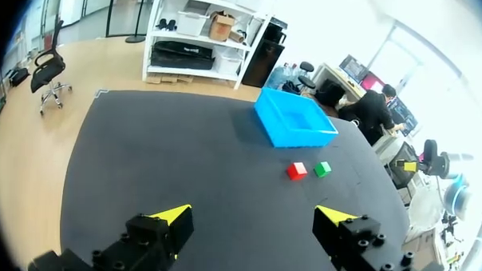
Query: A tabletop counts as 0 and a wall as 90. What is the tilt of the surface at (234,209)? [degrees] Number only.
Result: 0
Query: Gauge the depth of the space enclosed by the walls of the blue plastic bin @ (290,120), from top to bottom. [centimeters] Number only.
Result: 6.6
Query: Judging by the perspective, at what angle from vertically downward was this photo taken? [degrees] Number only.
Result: 49
